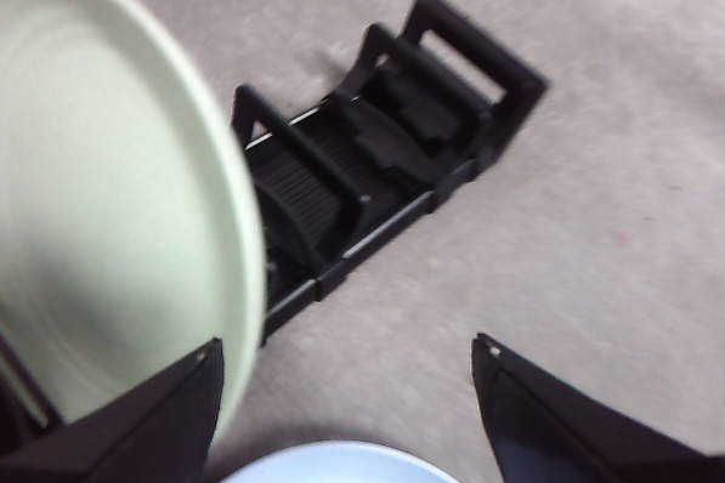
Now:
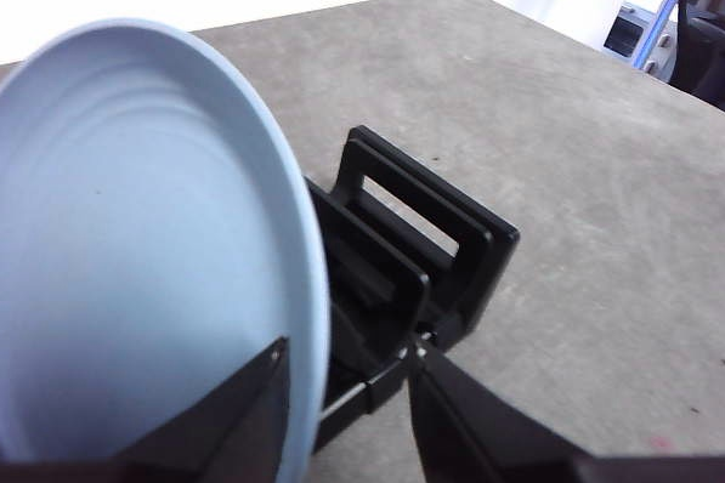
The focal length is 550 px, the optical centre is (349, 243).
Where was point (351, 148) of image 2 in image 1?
[421, 5]
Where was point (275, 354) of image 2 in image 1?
on the gripper
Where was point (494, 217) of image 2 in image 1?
[533, 70]
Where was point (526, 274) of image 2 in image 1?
[539, 119]
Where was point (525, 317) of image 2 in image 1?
[536, 151]
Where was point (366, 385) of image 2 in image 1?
[432, 192]
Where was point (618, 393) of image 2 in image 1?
[598, 206]
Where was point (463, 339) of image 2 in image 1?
[492, 165]
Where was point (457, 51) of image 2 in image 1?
out of view
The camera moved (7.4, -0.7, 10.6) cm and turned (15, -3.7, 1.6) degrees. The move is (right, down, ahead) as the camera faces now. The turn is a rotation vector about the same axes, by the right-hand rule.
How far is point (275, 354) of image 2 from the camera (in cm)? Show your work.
Same point in image 1: it moves with the camera, so can't triangulate
Depth by eye ≈ 11.8 cm
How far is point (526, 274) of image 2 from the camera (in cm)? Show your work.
Same point in image 1: (539, 119)
Lens distortion: small
With the camera's turn undone = (539, 119) rotated by (-15, 3.7, -1.6) degrees = (573, 258)
Shift in x = 573 - 526 = 47 px
Pixels from centre = 573 - 349 = 224 px
Depth = (focal length × move right - pixels from centre × move ahead) / shift = (550 × 7.4 - 224 × 10.6) / 47 = (4070 - 2374.4) / 47 = 1695.6 / 47 = 36.1 cm
